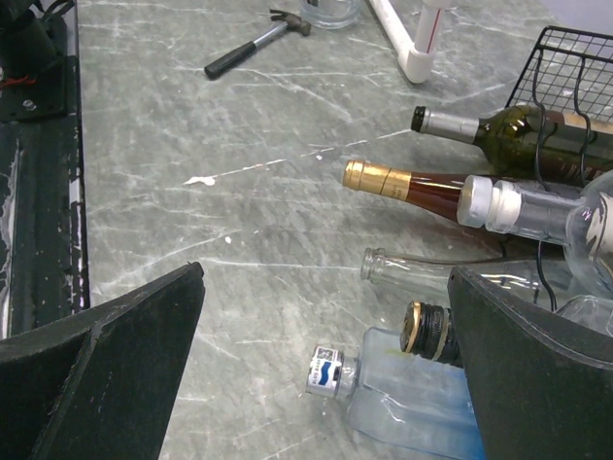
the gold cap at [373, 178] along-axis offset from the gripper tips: 20.9 cm.
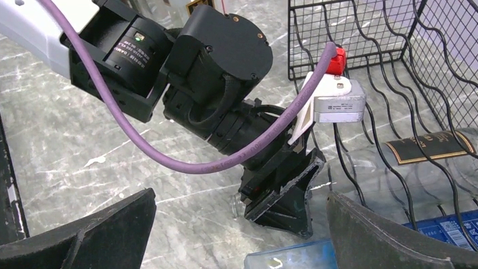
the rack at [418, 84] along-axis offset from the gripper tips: 31.0 cm.
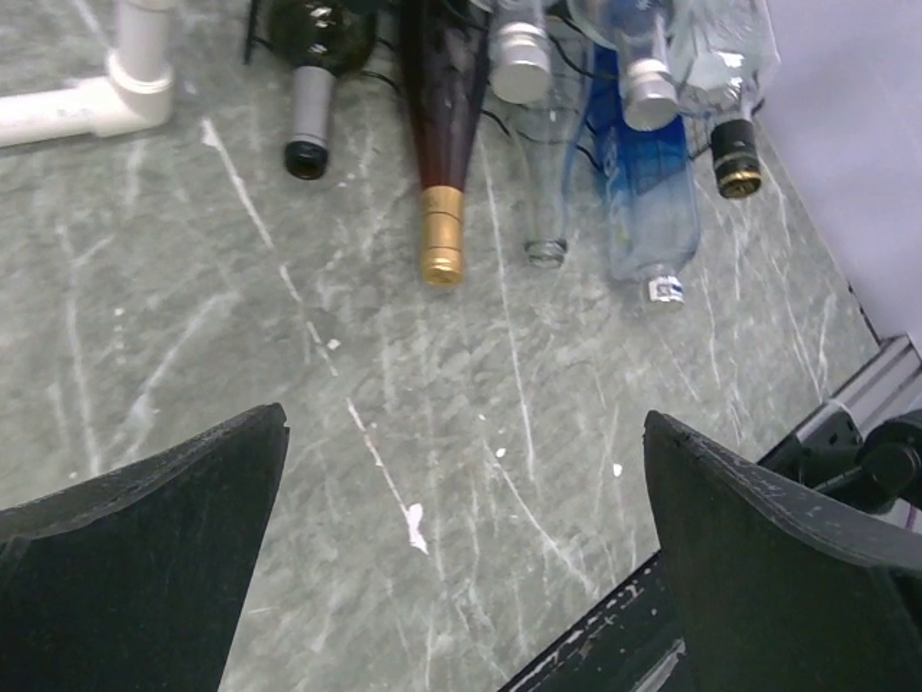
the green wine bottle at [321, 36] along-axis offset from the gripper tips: 33.3 cm.
